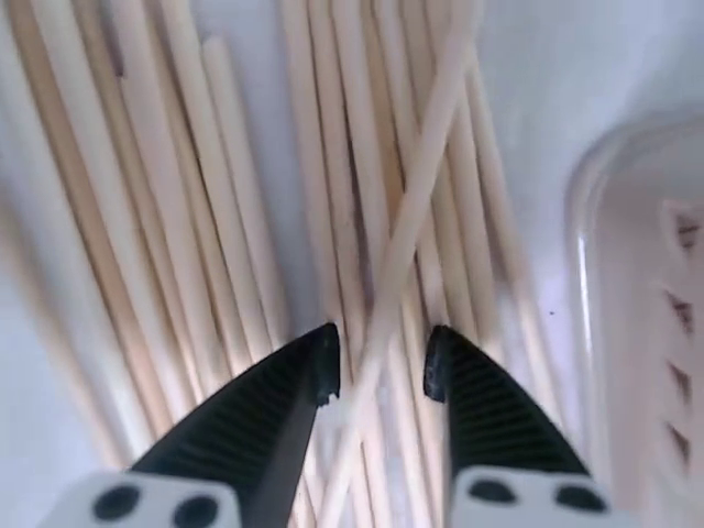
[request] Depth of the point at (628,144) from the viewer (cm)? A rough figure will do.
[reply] 12 centimetres
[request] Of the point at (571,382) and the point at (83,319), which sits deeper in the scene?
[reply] The point at (571,382)
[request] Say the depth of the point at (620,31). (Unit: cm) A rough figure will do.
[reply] 11 centimetres
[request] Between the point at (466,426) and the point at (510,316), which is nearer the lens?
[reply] The point at (466,426)
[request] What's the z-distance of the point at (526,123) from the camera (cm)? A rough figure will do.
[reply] 12 centimetres
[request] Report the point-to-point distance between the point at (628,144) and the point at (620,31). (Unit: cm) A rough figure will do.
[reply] 3 centimetres
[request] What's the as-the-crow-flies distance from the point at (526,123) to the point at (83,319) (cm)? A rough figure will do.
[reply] 12 centimetres
